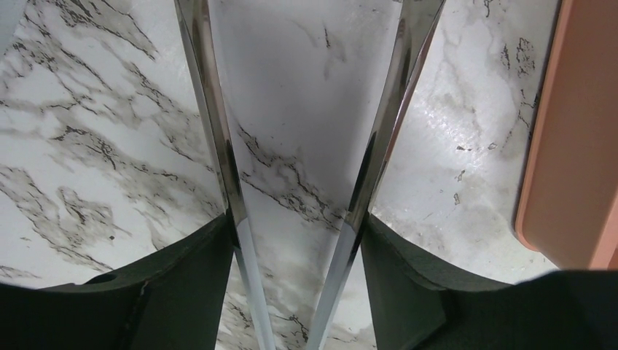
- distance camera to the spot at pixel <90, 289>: 6.2 centimeters
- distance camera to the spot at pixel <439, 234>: 15.8 centimeters
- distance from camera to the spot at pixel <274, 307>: 18.1 centimeters
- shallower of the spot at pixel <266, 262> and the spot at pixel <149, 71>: The spot at pixel <149, 71>
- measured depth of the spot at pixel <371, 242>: 11.9 centimeters
